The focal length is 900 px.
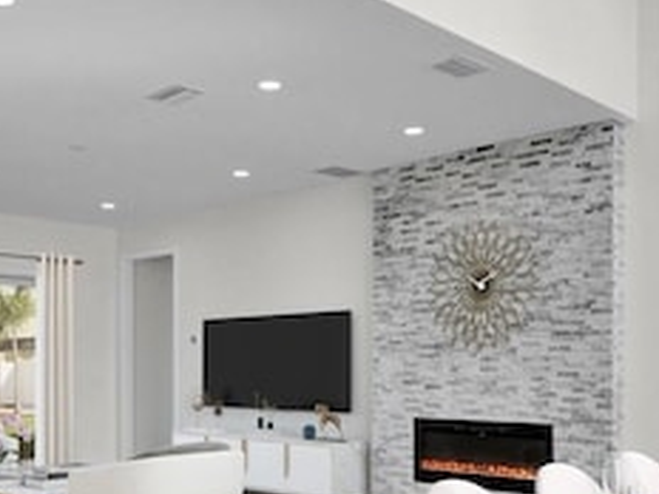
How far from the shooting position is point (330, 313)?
7878 mm

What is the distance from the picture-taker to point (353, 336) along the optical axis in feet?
25.3

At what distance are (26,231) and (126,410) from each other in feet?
7.39

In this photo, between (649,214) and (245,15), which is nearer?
(245,15)

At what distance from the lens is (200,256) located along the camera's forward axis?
365 inches

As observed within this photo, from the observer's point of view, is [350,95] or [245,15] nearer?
[245,15]

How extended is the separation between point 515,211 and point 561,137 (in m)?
0.58

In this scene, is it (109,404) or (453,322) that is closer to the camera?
(453,322)

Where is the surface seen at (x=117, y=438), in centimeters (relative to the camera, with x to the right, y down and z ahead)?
(-242, 219, 993)

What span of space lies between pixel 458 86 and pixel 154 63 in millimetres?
1728

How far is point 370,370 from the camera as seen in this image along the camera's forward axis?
7.43m

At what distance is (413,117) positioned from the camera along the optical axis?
5953mm

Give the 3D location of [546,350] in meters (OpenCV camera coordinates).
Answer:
(1.49, 0.73, 6.22)

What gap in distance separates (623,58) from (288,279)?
358cm

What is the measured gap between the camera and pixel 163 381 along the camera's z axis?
396 inches

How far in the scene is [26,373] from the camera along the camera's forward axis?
9682mm

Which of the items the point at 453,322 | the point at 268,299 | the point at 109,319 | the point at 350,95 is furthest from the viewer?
the point at 109,319

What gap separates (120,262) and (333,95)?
18.1 feet

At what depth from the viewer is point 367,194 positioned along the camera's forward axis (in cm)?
776

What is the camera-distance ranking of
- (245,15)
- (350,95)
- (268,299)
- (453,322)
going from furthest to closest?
(268,299) > (453,322) > (350,95) > (245,15)

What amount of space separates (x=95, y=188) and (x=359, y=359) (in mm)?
2835

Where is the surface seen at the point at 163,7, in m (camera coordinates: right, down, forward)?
(-0.75, -1.05, 4.14)

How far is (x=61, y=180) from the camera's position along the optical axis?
25.4 feet
